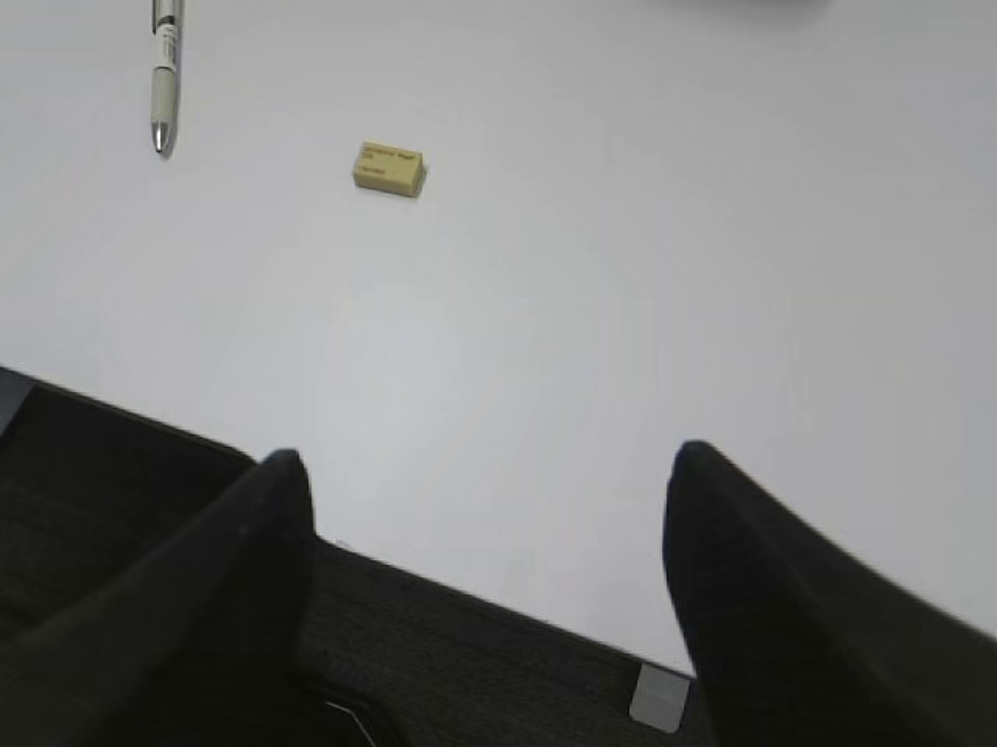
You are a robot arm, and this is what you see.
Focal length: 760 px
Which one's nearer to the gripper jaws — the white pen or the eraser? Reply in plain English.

The eraser — that one's closer.

